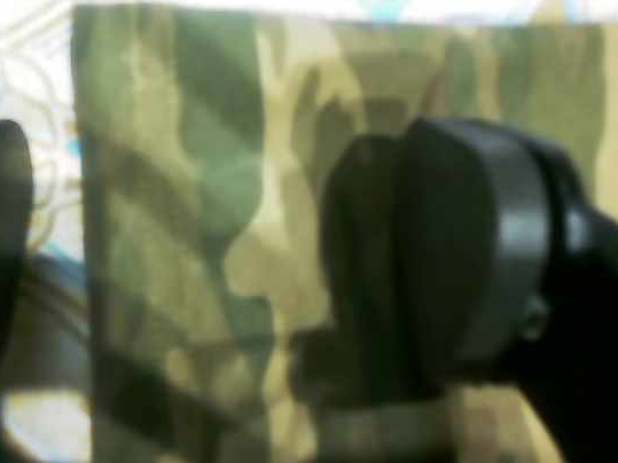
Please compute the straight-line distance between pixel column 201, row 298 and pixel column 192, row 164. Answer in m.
roughly 0.023 m
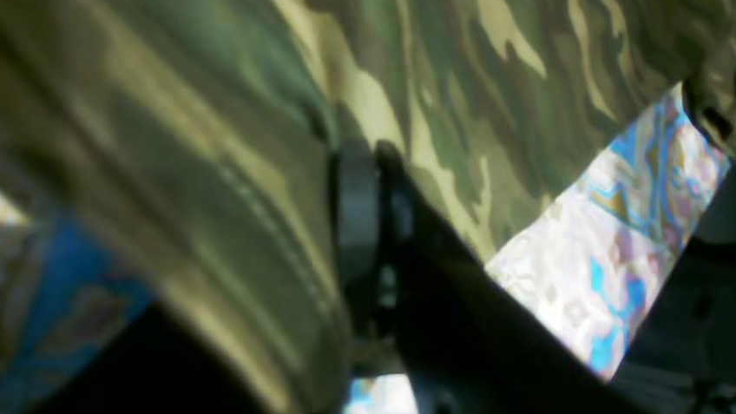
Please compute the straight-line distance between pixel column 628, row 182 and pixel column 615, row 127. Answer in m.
roughly 0.029 m
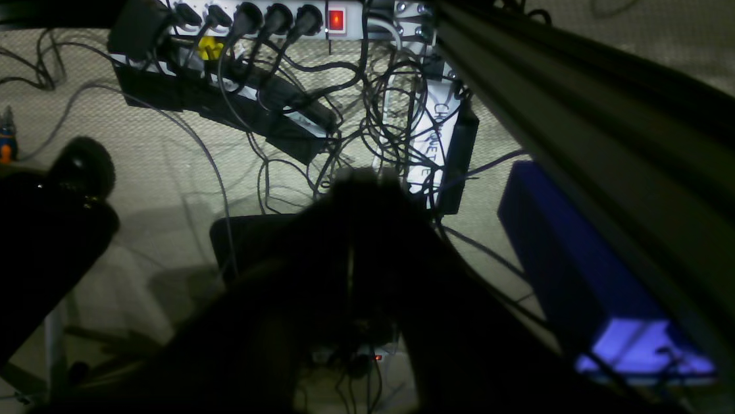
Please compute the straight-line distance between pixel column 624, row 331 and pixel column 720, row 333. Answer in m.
roughly 0.030 m
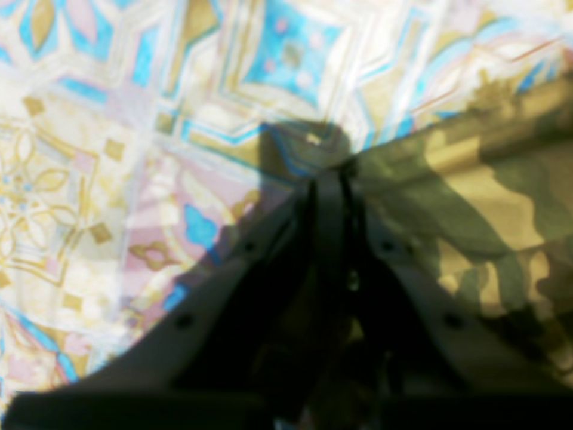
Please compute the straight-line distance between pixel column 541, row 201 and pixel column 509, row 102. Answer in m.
roughly 0.035 m
